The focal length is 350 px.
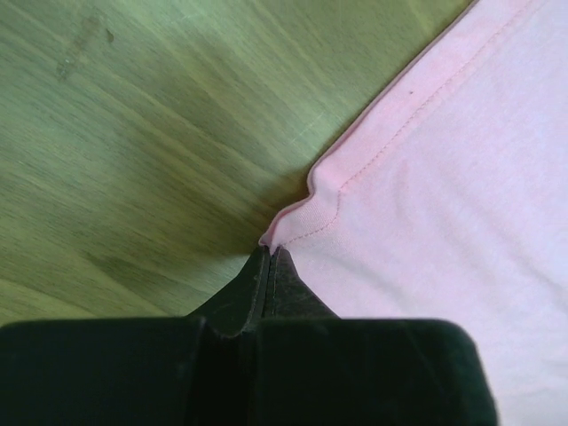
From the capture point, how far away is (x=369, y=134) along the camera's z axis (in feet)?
0.482

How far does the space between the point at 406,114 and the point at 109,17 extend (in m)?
0.116

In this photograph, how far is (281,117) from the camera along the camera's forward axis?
135mm

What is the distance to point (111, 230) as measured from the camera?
13.3cm

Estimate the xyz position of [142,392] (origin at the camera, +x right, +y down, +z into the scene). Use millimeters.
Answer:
(-13, 15, 30)

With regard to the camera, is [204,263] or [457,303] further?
[457,303]

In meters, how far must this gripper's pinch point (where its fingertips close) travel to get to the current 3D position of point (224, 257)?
0.021

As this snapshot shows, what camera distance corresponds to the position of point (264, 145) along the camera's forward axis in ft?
0.450

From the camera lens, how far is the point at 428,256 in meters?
0.182

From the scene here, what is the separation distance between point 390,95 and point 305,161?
4.4 cm

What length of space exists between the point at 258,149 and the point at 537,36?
134mm

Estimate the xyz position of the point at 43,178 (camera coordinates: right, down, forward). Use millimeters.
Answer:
(-85, -14, 120)

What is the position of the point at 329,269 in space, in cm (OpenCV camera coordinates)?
(2.1, 2.5, 16.9)

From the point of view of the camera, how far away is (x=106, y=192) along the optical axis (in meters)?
0.127

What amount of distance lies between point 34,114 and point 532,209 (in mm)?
236

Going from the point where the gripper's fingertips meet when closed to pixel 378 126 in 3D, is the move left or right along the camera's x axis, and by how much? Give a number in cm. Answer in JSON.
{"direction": "right", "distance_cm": 4.5}

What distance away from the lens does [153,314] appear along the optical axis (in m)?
0.152

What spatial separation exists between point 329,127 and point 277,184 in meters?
0.032

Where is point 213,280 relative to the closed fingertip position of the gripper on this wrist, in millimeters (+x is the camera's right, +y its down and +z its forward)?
(-26, 11, 4)

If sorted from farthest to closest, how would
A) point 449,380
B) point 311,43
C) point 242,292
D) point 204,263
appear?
point 204,263 → point 311,43 → point 242,292 → point 449,380

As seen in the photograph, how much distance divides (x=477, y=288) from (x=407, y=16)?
154mm

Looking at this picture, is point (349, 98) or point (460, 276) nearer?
point (349, 98)

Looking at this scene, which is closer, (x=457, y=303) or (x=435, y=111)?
(x=435, y=111)

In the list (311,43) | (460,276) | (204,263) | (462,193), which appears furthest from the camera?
(460,276)

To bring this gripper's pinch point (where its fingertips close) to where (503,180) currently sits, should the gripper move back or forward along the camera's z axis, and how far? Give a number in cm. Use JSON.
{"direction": "forward", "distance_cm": 2.9}

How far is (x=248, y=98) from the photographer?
0.422 ft

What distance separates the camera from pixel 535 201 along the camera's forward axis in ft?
0.625
